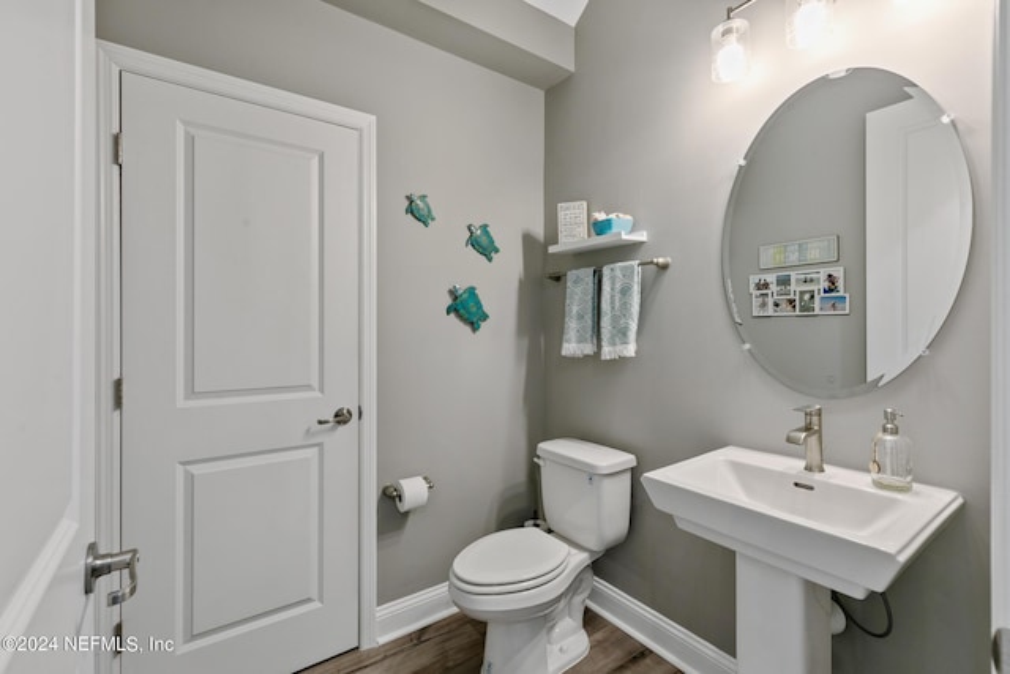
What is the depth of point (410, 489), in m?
1.938
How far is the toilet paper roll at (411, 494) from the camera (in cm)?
191.2
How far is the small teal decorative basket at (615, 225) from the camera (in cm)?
196.0
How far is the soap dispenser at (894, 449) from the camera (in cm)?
122.5
